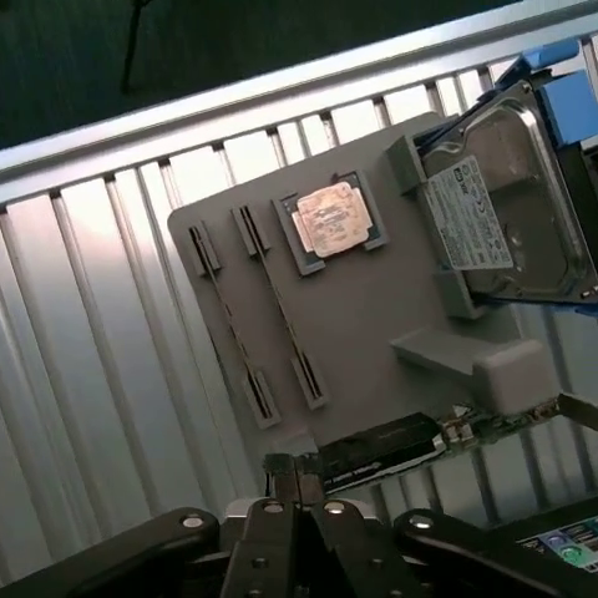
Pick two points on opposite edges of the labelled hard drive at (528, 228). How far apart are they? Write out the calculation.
Real size ≈ 10.1 cm
Edges: (485, 102), (553, 301)
Apparent size = √((553 - 485)² + (301 - 102)²) = 210 px
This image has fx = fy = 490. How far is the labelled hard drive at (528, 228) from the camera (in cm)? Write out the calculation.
Depth = focal length · real size / apparent size = 490 · 10.1 / 210 = 23.6 cm
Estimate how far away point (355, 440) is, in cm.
31.6
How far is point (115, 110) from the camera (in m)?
1.155
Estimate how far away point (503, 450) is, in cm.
36.4
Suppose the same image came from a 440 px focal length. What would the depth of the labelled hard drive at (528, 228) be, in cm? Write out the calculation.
Depth = focal length · real size / apparent size = 440 · 10.1 / 210 = 21.2 cm
